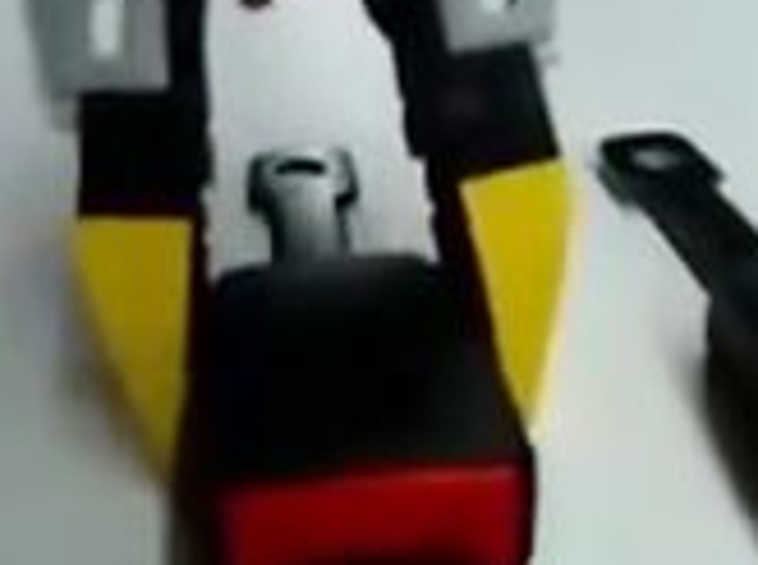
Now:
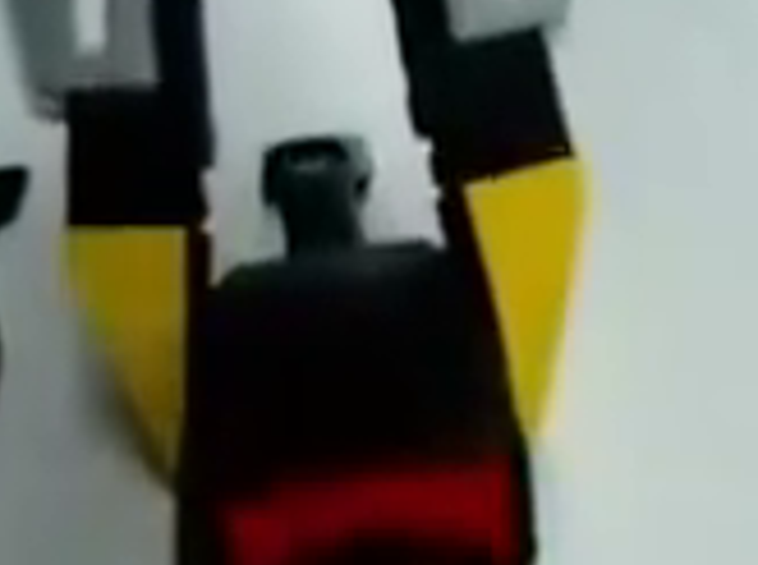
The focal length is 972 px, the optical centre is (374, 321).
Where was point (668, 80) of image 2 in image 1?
out of view
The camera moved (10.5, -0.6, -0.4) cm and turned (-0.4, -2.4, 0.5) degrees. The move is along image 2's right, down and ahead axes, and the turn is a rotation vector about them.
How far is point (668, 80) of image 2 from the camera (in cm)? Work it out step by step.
In image 1: out of view, so can't triangulate
Estimated depth ≈ 29.4 cm
